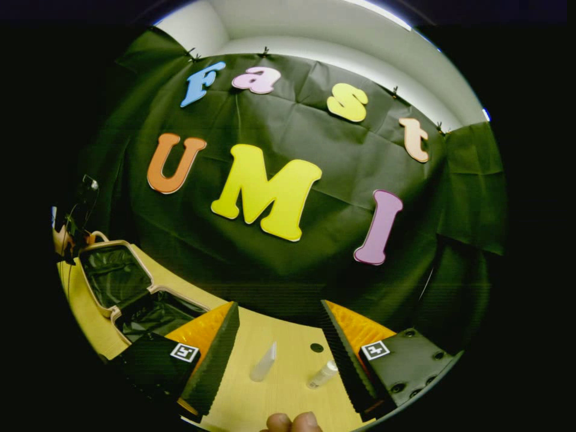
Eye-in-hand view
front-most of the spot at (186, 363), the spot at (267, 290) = spot at (186, 363)
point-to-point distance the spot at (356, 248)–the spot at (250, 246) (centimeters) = 42.4
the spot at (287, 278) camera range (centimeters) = 76.7
